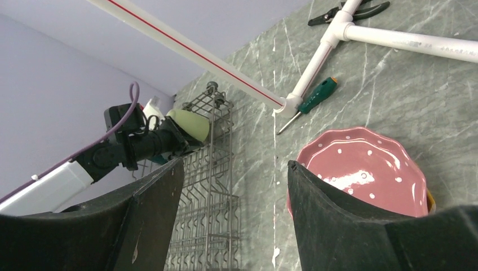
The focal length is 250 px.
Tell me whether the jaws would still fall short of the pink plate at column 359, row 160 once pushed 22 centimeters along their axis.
no
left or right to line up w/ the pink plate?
right
